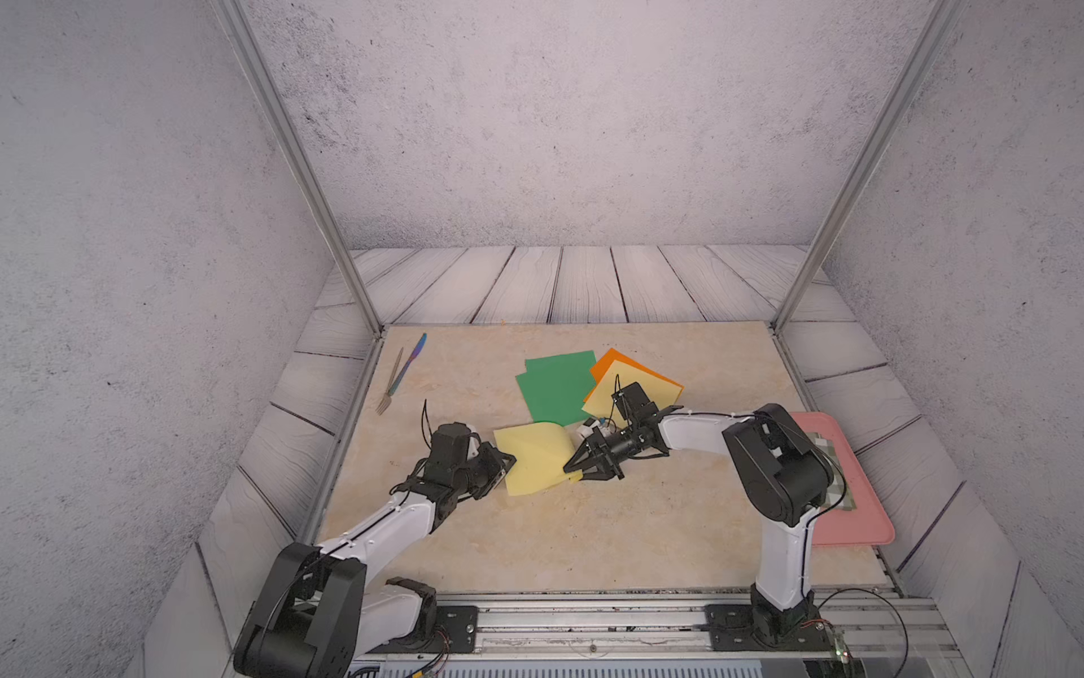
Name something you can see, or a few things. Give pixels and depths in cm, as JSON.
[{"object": "blue purple pen", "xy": [422, 342], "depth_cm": 121.2}, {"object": "orange paper sheet", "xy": [598, 370], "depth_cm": 114.2}, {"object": "black cable right base", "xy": [825, 597], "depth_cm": 75.4}]
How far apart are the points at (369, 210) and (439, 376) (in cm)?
43.4
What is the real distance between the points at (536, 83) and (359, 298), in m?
0.709
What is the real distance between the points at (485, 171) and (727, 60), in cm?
51.3
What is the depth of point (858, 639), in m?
0.739
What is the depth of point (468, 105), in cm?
83.8
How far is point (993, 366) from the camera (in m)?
0.657
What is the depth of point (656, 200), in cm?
99.2
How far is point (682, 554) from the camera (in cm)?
83.1
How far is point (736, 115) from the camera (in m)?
0.850
